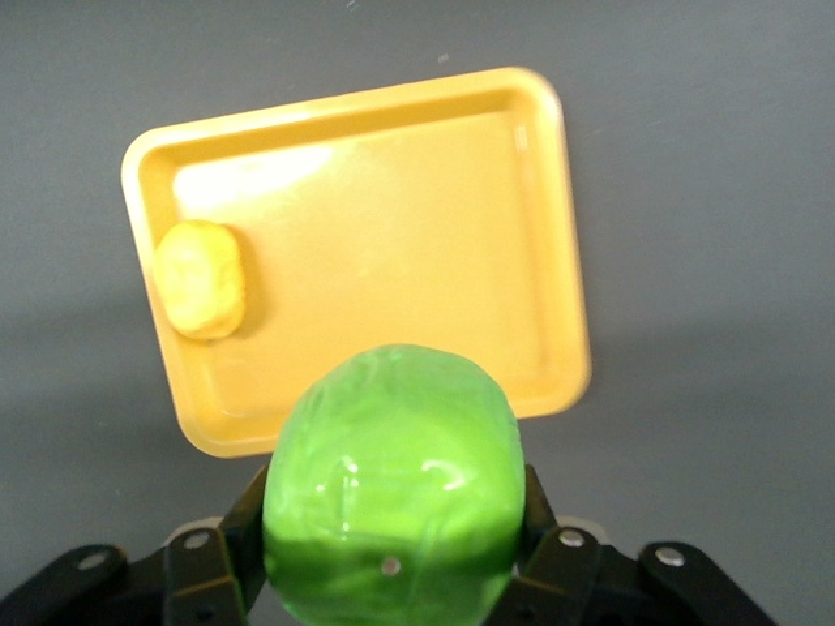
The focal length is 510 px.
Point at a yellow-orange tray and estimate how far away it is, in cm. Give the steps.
Position in the image: (401, 214)
Edges: (149, 295), (574, 234)
Span in pixels = sqrt((574 - 149)^2 + (295 - 234)^2) = 429 px
Real span: about 32.9 cm
Distance from the camera = focal length * real span / span in pixels = 510 * 32.9 / 429 = 39.1 cm
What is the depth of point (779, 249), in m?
0.404
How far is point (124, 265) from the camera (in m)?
0.414
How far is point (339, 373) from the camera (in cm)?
14.6
